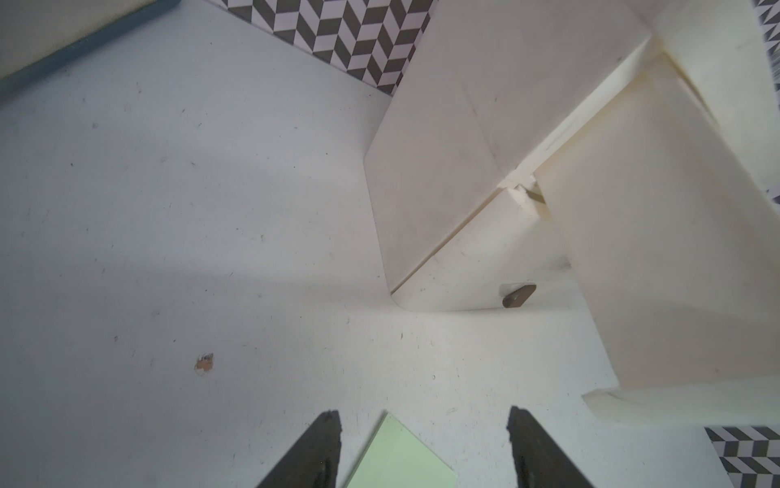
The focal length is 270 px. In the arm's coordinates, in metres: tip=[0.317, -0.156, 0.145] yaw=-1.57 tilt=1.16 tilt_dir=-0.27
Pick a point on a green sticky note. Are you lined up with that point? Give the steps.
Green sticky note: pixel (396, 463)
Where the gripper would land if lowered vertically: (307, 436)
Offset right in the picture ≈ 0.069 m
Offset up in the picture ≈ -0.014 m
Picture right, in the arm's axes = (cos(yaw), sin(yaw)) = (cos(-1.57), sin(-1.57)) = (0.001, -1.000)
Picture up, in the arm's axes = (-sin(yaw), cos(yaw)) = (1.000, 0.001)
Move = offset right × picture right + offset up × picture up = 0.069 × (0.001, -1.000) + (-0.014) × (1.000, 0.001) = (-0.014, -0.069) m
Goal = tip + move = (0.317, -0.156) + (-0.014, -0.069) = (0.303, -0.225) m
Length of the move = √((-0.014)² + (-0.069)²) = 0.070 m
Lined up (within 0.02 m)? 0.070 ≥ 0.02, so no
